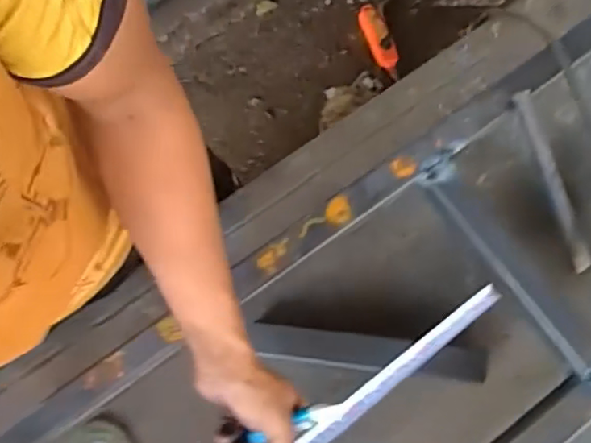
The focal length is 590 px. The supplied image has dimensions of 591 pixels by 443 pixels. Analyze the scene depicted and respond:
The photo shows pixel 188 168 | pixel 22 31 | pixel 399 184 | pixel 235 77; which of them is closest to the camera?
pixel 22 31

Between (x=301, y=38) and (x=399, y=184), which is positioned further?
(x=301, y=38)

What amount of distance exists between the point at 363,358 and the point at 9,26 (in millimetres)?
510

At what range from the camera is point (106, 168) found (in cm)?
43.2

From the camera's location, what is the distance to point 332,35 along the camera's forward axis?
1.593 m

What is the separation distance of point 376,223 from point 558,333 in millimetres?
237

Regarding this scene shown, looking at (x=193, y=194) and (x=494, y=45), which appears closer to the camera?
(x=193, y=194)

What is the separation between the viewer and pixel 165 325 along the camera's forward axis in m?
0.617

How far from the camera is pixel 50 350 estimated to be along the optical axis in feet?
2.327

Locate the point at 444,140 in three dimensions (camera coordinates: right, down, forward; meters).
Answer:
(0.169, -0.092, 0.666)

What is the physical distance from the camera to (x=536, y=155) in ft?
2.200

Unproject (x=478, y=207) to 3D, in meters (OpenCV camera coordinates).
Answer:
(0.202, -0.016, 0.646)

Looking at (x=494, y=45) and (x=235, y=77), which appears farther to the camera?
(x=235, y=77)

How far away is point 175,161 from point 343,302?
353 mm

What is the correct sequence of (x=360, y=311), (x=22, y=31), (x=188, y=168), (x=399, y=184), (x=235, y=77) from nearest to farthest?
(x=22, y=31)
(x=188, y=168)
(x=399, y=184)
(x=360, y=311)
(x=235, y=77)

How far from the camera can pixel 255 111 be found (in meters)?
1.546

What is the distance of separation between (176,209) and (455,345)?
372mm

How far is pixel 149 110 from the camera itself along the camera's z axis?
40.9 centimetres

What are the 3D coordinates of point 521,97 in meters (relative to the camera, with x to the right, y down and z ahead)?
(0.257, -0.141, 0.663)

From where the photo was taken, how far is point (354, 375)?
660 millimetres

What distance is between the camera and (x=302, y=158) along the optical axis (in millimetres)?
770

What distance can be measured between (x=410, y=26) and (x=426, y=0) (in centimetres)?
8.1

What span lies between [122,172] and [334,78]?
1212mm
